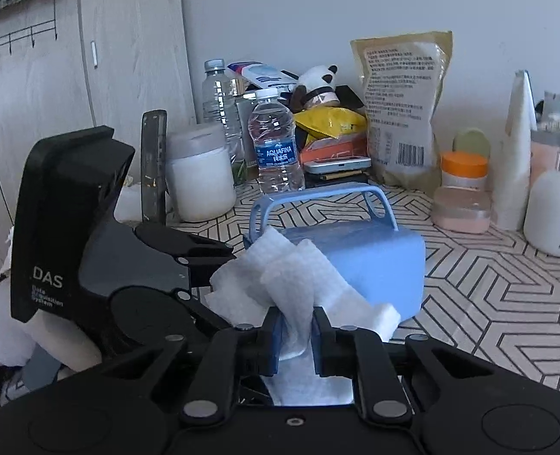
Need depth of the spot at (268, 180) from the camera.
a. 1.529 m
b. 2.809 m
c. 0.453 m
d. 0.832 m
c
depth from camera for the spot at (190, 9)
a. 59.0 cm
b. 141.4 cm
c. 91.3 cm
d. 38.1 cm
c
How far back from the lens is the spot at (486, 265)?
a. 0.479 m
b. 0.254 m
b
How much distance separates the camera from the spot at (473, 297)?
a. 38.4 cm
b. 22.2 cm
b
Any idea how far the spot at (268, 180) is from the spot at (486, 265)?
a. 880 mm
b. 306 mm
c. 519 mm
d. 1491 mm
b
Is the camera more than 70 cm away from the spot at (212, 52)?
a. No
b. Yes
b
